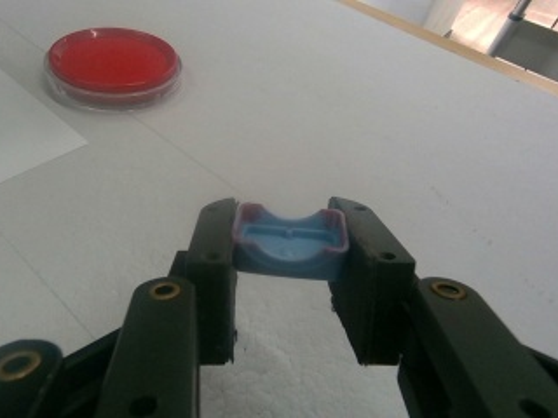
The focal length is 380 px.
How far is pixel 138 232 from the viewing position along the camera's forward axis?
0.158 metres

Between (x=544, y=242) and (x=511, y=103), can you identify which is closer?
(x=544, y=242)

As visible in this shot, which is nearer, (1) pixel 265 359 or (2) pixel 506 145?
(1) pixel 265 359

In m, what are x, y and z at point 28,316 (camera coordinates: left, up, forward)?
(0.087, -0.037, 0.124)

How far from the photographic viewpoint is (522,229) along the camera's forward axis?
21.5 cm

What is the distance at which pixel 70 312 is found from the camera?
0.129 m

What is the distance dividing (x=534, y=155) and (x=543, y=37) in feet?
4.842

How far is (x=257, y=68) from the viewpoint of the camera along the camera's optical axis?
0.278m

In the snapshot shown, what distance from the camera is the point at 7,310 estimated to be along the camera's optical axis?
0.124 meters

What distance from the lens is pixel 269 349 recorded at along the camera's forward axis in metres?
0.136

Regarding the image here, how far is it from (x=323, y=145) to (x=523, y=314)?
5.08 inches

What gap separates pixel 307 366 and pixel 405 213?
0.103 meters

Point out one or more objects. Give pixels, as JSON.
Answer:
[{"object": "small blue cap", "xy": [290, 244]}]

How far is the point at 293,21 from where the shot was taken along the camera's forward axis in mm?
352

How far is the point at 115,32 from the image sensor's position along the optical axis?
0.789 feet

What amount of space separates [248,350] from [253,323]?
0.011 m

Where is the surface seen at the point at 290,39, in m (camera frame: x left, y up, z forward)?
(-0.009, 0.145, 0.324)

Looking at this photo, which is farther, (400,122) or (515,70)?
(515,70)
